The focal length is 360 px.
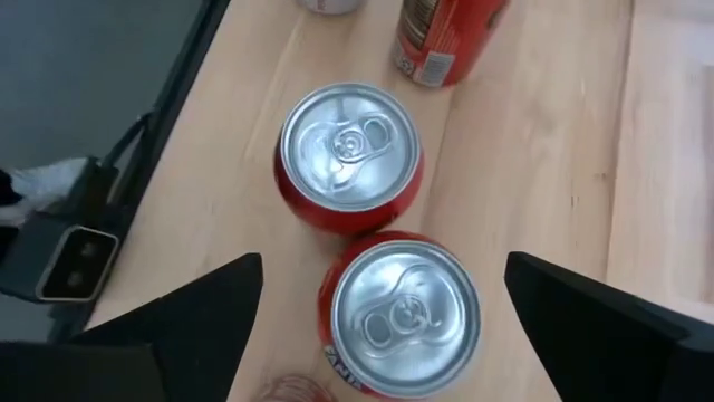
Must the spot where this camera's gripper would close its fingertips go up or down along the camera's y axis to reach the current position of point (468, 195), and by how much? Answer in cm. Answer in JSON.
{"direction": "up", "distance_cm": 2.4}

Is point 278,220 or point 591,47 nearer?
point 278,220

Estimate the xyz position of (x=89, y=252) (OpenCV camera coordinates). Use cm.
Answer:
(-15.9, 3.0, 21.5)

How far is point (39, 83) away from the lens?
0.709 m

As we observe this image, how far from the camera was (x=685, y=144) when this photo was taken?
11.30 inches

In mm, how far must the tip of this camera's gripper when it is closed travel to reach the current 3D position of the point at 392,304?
25

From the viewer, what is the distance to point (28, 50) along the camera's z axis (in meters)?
0.724

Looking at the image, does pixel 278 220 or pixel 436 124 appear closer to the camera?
pixel 278 220

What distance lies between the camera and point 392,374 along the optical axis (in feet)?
0.402

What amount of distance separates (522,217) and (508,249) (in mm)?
27

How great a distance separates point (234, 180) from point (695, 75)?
38.8cm

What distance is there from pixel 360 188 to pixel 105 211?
191mm

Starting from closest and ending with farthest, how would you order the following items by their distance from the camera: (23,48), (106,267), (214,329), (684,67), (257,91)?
(214,329)
(106,267)
(257,91)
(684,67)
(23,48)

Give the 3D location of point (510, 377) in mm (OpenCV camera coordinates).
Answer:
(105, 116, 239)

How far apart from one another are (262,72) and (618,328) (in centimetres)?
27.9

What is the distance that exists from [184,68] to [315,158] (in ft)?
0.672

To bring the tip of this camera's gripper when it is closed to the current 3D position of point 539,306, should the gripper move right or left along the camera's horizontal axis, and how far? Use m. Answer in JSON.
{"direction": "right", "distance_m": 0.036}

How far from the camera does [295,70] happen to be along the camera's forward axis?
28.5 cm

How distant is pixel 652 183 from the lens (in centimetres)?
27.8

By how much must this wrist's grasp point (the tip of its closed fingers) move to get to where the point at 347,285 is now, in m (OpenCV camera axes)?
(-0.013, 0.010, 0.018)

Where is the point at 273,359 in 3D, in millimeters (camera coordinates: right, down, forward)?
(-52, 101, 235)

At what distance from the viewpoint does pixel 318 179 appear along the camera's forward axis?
5.41 inches

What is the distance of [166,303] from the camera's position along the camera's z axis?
0.072 metres

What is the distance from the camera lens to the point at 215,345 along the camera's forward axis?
0.256 ft

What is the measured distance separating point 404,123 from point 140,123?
8.53 inches

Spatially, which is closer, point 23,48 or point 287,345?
point 287,345

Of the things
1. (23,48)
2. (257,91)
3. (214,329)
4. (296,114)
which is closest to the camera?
(214,329)
